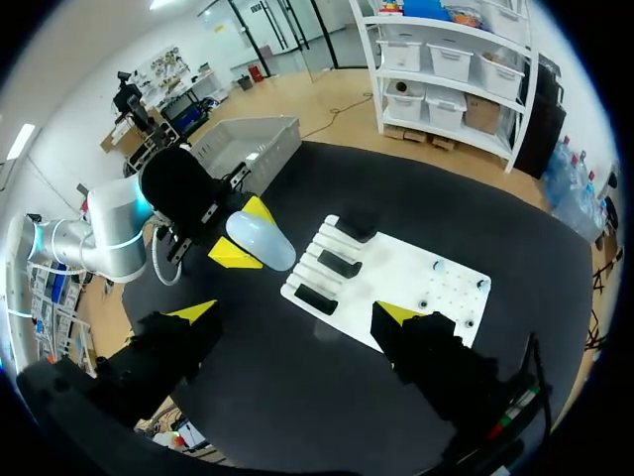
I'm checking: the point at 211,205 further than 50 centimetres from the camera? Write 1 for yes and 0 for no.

0

